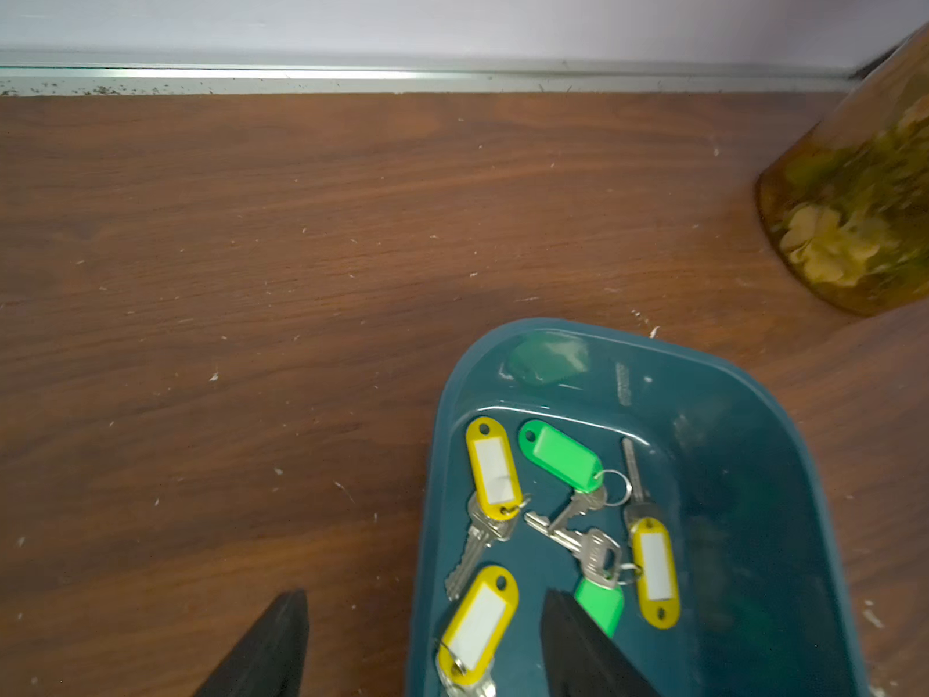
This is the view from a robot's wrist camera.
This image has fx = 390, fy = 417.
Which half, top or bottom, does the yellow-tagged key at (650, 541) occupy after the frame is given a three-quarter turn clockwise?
Top.

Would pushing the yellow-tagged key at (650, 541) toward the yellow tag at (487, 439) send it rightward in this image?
No.

